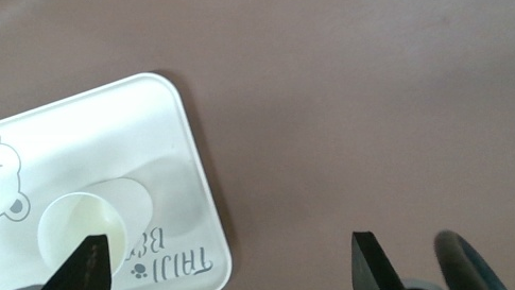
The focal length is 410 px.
How far does the hand need to go straight ahead to be even with the cup @ (125, 216)? Answer in m. Round it. Reply in plain English. Answer: The axial distance from the jaws to the cup @ (125, 216) is 0.16 meters.
What's the sideways correction so the jaws line up with the cup @ (125, 216)? Answer in m. Round it. Reply in plain English. Answer: The TCP must translate sideways to align with the cup @ (125, 216), by 0.09 meters to the left.
